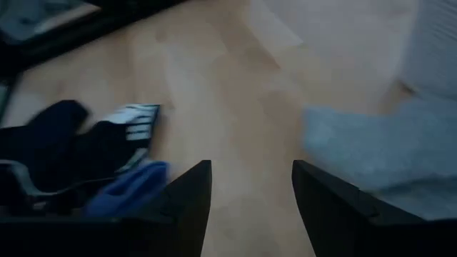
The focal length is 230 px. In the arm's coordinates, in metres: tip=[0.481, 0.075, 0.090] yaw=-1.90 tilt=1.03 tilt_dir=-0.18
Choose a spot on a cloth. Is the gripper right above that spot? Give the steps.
Cloth: at (121, 198)
Spot straight below the gripper: (271, 221)
Gap right in the image: about -0.102 m
Gap up in the image: about 0.011 m
Image right, in the arm's axes = (cos(yaw), sin(yaw)) = (cos(-1.90), sin(-1.90)) = (-0.323, -0.946)
Image up, in the arm's axes = (-sin(yaw), cos(yaw)) = (0.946, -0.323)
Move = gap right * image right + gap up * image up = -0.102 * (-0.323, -0.946) + 0.011 * (0.946, -0.323) = (0.043, 0.093) m
Goal = tip + move = (0.481, 0.075) + (0.043, 0.093) = (0.524, 0.168) m
Distance to move = sqrt(0.043^2 + 0.093^2) = 0.102 m
Lined up (within 0.02 m)? 0.102 >= 0.02, so no
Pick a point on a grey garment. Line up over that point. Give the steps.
Grey garment: at (386, 152)
Spot straight below the gripper: (271, 221)
Gap right in the image: about 0.086 m
Gap up in the image: about 0.034 m
Image right, in the arm's axes = (cos(yaw), sin(yaw)) = (cos(-1.90), sin(-1.90)) = (-0.323, -0.946)
Image up, in the arm's axes = (-sin(yaw), cos(yaw)) = (0.946, -0.323)
Move = gap right * image right + gap up * image up = 0.086 * (-0.323, -0.946) + 0.034 * (0.946, -0.323) = (0.004, -0.092) m
Goal = tip + move = (0.481, 0.075) + (0.004, -0.092) = (0.485, -0.017) m
Distance to move = sqrt(0.004^2 + (-0.092)^2) = 0.092 m
Lined up before the move (within 0.02 m)? 0.092 >= 0.02, so no
